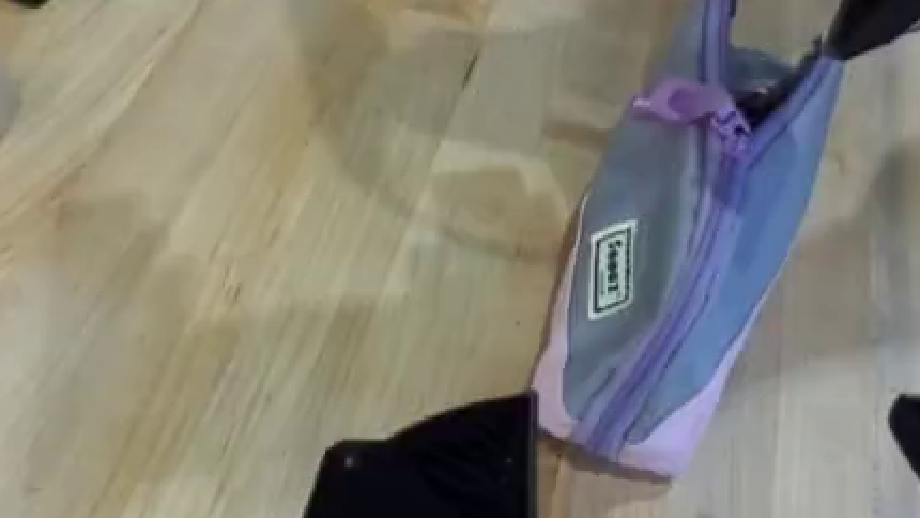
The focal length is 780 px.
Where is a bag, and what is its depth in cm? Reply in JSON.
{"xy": [687, 279], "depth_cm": 26.4}
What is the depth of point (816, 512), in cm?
32.9
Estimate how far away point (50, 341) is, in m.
0.295
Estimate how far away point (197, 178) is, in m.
0.343
